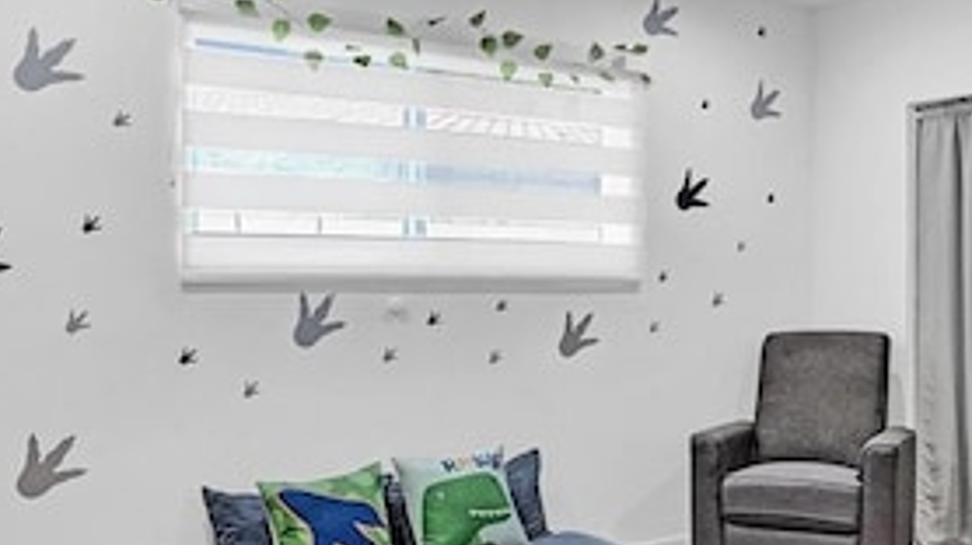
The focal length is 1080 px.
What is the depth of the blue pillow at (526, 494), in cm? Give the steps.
Endpoints: (521, 451), (535, 539)
True span ≈ 35.4 cm
Apparent span = √((535 - 521)² + (539 - 451)²) = 89 px
Distance = focal length × true span / apparent span = 1080 × 35.4 / 89 = 429.6 cm
